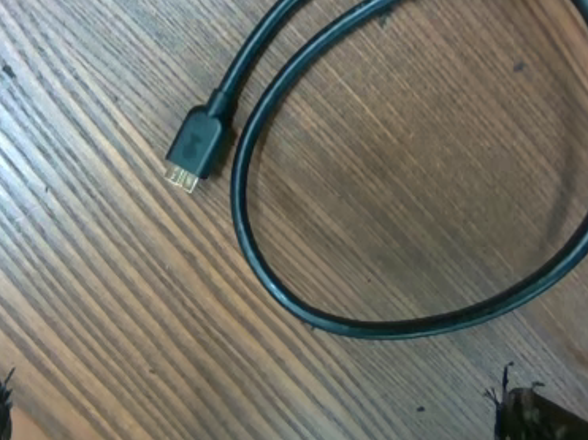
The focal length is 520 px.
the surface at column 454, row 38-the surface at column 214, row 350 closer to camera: the surface at column 454, row 38
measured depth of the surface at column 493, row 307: 6.8 inches
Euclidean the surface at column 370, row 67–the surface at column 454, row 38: 1.1 inches
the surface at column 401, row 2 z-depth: 6.6 inches
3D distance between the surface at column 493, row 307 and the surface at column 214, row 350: 4.1 inches
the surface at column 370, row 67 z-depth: 6.8 inches
